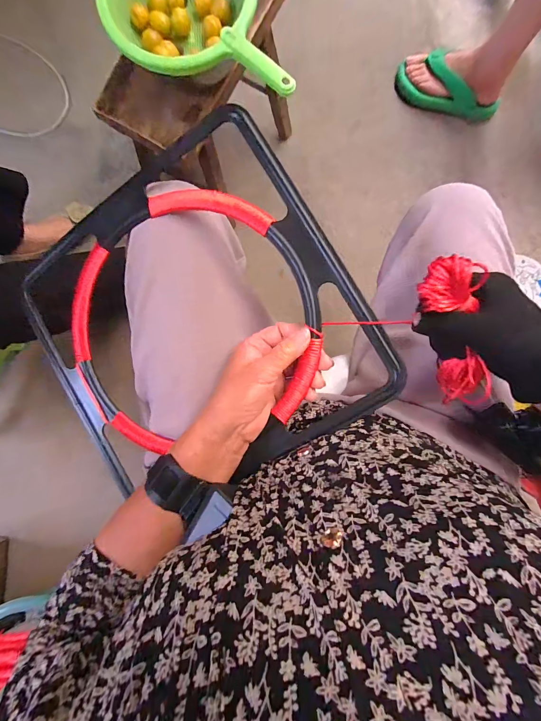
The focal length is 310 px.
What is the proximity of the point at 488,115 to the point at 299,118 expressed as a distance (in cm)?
46.3

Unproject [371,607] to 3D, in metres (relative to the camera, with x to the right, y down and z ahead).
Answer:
(0.049, 0.120, 0.152)

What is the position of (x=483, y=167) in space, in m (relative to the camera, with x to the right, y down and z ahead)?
(0.542, -0.491, 0.797)

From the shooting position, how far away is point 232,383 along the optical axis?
0.938 ft

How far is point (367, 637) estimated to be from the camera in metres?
0.142

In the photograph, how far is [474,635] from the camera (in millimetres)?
133

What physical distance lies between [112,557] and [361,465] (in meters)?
0.219

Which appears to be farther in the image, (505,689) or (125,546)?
(125,546)

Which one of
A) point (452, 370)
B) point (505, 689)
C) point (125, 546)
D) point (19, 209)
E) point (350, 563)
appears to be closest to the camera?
point (505, 689)

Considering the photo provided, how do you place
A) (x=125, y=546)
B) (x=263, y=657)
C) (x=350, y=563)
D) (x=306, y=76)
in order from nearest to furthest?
(x=263, y=657), (x=350, y=563), (x=125, y=546), (x=306, y=76)

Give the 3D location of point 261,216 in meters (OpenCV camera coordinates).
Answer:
(-0.009, -0.138, 0.300)

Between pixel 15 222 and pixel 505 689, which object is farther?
pixel 15 222

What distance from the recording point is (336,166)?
813 mm

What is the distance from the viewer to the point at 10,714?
20.6 centimetres

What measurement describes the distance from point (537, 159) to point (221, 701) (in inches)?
45.63

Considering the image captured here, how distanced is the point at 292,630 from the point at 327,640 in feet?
0.056

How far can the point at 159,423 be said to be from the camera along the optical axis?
0.341m

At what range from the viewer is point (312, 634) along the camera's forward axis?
0.484ft

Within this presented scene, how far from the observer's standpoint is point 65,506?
1.075 metres

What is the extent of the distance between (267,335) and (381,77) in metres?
0.904

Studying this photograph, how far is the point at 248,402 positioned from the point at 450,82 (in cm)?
96.4

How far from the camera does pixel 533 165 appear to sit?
79.3 centimetres

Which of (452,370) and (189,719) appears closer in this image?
(189,719)
